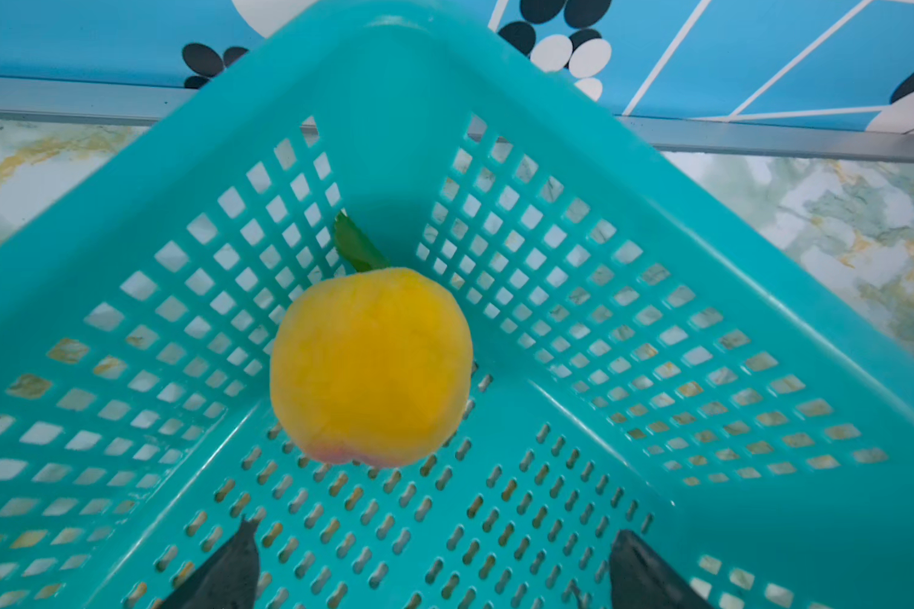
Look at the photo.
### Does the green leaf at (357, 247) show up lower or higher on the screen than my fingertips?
In the picture, the green leaf at (357, 247) appears higher than the fingertips.

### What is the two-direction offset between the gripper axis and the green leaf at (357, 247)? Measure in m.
Move the gripper 0.031 m to the left and 0.034 m up.

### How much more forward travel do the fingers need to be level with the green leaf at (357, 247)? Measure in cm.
The green leaf at (357, 247) is 11.5 cm ahead.

